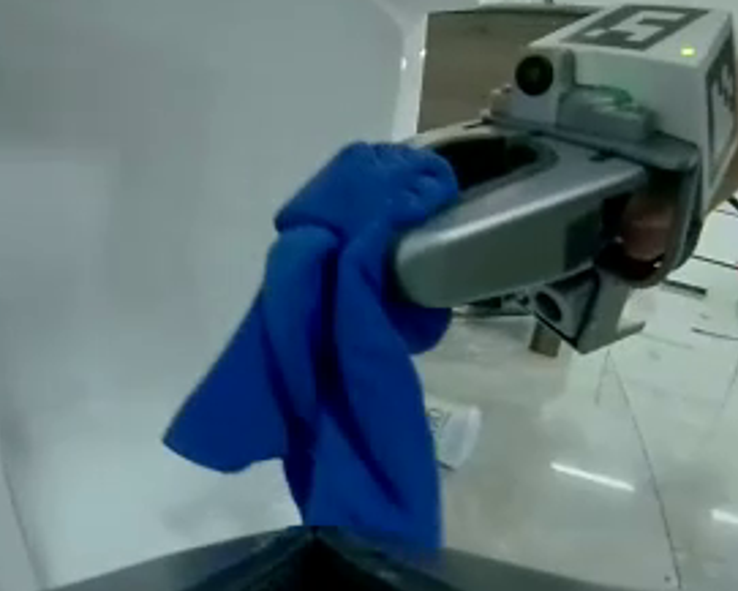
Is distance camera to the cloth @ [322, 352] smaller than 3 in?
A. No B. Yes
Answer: A
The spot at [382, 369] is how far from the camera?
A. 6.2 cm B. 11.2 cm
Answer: B
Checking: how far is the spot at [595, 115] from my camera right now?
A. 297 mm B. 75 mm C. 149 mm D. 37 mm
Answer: C
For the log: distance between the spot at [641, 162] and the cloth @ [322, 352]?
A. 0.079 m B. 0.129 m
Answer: B
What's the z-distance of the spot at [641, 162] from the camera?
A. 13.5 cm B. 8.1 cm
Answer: A
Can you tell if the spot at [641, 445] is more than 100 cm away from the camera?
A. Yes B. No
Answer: B
